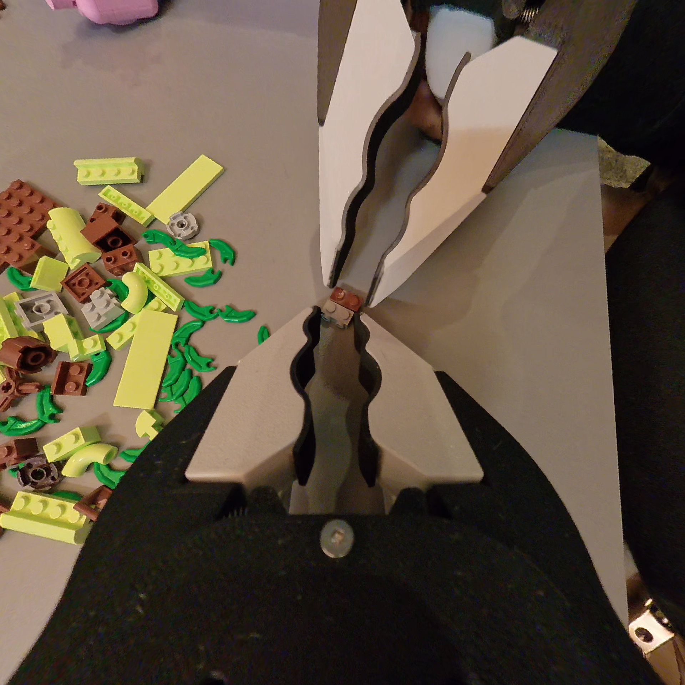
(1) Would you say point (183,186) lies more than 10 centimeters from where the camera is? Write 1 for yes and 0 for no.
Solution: 1
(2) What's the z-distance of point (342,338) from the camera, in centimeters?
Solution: Roughly 15.3 centimeters from the viewpoint.
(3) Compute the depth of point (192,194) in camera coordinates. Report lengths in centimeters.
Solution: 16.6 centimeters from the camera.
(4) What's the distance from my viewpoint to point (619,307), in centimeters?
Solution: I'd say 16.2 centimeters.
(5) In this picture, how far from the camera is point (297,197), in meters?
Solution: Roughly 0.172 meters from the viewpoint.
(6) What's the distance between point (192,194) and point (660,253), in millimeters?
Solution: It comes to 260 millimeters.
